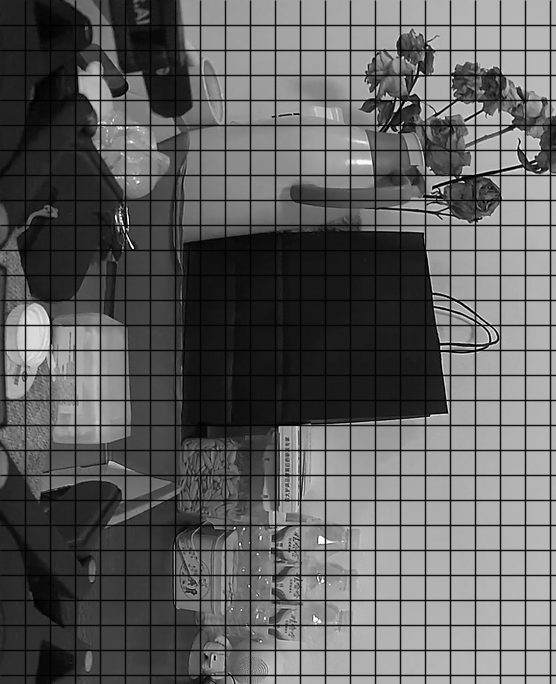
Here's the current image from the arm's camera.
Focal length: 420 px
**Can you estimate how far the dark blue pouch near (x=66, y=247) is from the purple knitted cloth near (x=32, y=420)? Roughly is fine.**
About 11 cm.

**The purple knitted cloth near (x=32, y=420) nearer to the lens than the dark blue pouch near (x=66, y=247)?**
Yep.

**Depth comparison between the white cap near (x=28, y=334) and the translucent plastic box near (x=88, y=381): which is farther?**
The translucent plastic box.

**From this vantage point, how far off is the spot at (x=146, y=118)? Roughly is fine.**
About 32 cm.

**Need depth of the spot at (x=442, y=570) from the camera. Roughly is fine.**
About 52 cm.

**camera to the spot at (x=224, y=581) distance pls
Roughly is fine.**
About 45 cm.

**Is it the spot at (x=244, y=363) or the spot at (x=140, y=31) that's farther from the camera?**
The spot at (x=244, y=363).

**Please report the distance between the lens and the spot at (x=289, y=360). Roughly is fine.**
About 51 cm.

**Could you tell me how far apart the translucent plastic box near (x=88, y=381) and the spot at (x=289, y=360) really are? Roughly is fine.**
About 30 cm.

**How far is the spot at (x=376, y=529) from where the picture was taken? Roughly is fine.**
About 55 cm.

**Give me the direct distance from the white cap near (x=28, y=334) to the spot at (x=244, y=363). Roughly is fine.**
About 36 cm.

